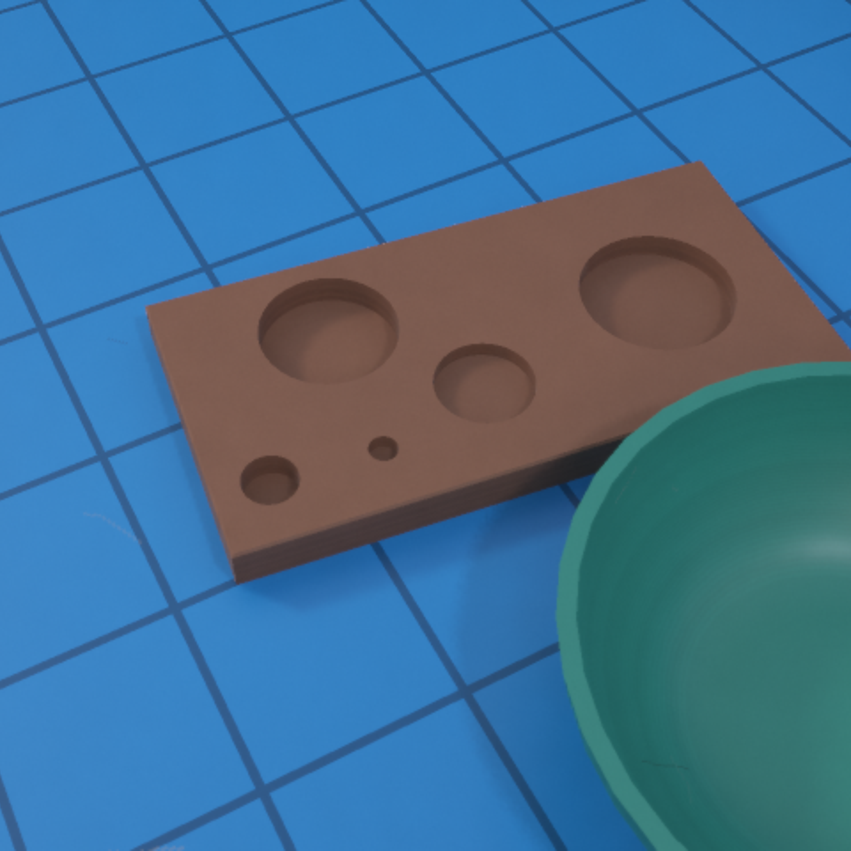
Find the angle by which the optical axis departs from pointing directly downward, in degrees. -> 38
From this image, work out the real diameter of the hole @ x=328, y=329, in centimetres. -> 3
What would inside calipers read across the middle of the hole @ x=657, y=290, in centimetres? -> 3
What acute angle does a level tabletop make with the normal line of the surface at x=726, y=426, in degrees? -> 18
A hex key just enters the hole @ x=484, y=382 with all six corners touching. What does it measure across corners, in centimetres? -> 2
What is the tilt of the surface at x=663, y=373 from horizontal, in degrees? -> 0
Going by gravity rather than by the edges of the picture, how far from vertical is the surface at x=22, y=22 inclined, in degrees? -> 90
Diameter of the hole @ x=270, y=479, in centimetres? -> 1
